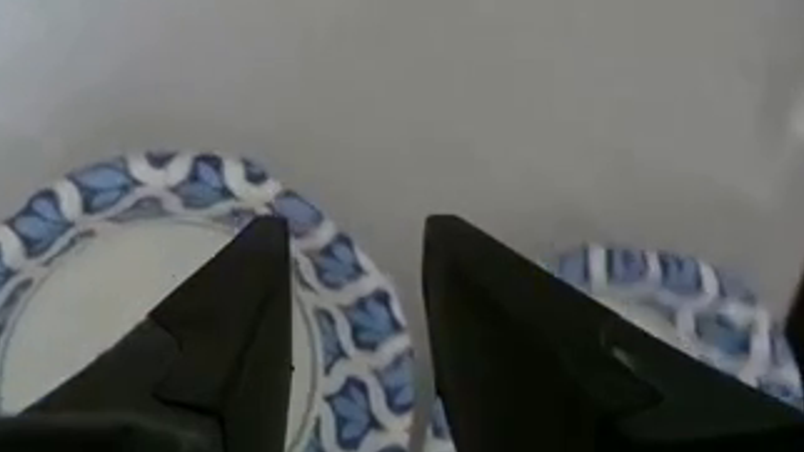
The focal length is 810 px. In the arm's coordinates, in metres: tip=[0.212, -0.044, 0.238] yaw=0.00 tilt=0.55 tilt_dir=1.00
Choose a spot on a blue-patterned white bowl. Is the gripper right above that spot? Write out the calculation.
Blue-patterned white bowl: at (161, 186)
Spot straight below the gripper: (137, 220)
Gap right in the image: about 0.005 m
Gap up in the image: about 0.013 m
Image right, in the arm's axes = (cos(yaw), sin(yaw)) = (cos(0.00), sin(0.00)) = (1.000, 0.000)
Image up, in the arm's axes = (-sin(yaw), cos(yaw)) = (0.000, 1.000)
Move = gap right * image right + gap up * image up = 0.005 * (1.000, 0.000) + 0.013 * (0.000, 1.000) = (0.005, 0.013) m
Target = tip + move = (0.212, -0.044) + (0.005, 0.013) = (0.217, -0.031) m
Distance to move = sqrt(0.005^2 + 0.013^2) = 0.014 m
Lined up (within 0.02 m)? 0.014 < 0.02, so yes
